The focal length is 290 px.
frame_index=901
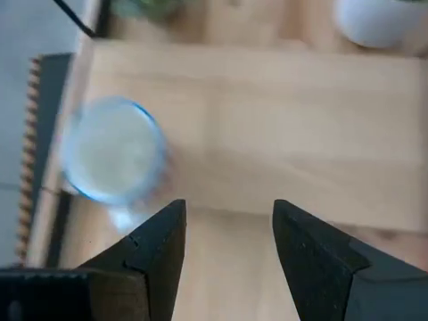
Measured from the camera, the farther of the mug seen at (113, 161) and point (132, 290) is the mug seen at (113, 161).
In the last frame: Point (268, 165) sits 0.322 metres from the camera.
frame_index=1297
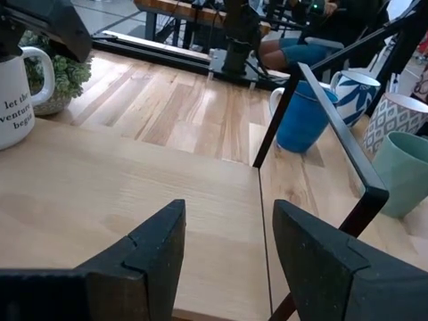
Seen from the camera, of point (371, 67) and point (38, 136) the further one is point (371, 67).
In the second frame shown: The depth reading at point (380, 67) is 0.698 metres.
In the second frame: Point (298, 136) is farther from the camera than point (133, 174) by 0.183 metres.
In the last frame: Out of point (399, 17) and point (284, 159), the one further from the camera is point (399, 17).
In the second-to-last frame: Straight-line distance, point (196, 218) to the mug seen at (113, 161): 0.163 metres.
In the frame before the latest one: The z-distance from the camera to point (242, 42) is 0.400 metres.
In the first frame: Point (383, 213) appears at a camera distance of 0.305 metres.
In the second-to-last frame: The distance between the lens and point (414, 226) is 0.301 metres.
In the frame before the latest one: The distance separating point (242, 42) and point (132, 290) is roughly 0.401 metres.
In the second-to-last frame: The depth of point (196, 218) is 0.363 metres.
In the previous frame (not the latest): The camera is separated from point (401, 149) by 0.316 metres.
